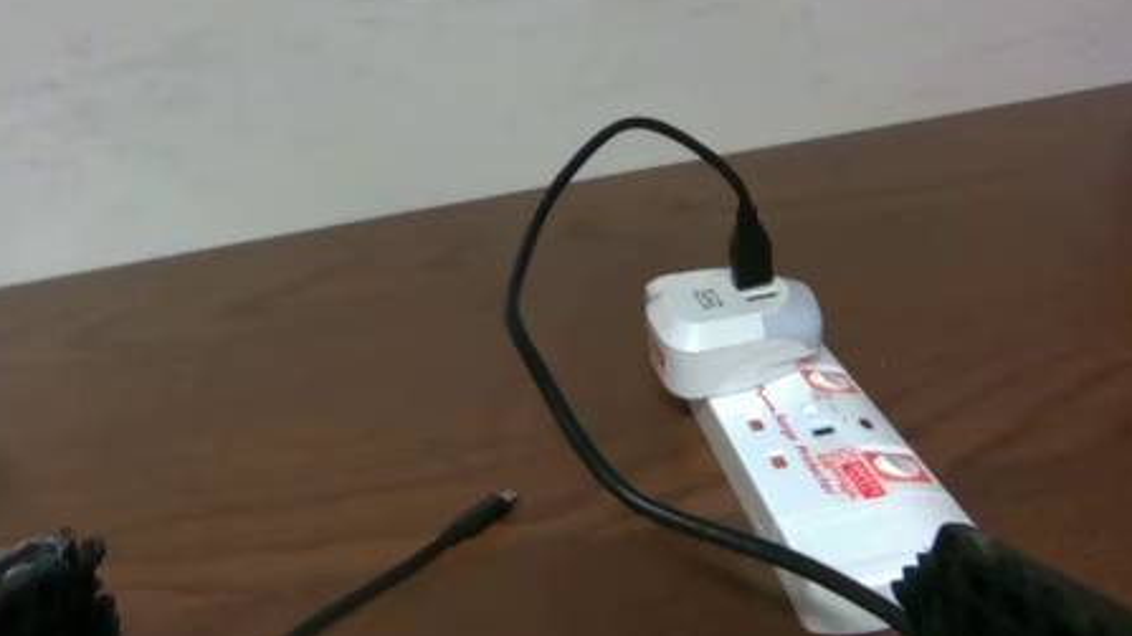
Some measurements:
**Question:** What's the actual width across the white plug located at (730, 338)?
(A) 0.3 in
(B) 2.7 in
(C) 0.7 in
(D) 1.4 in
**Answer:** B

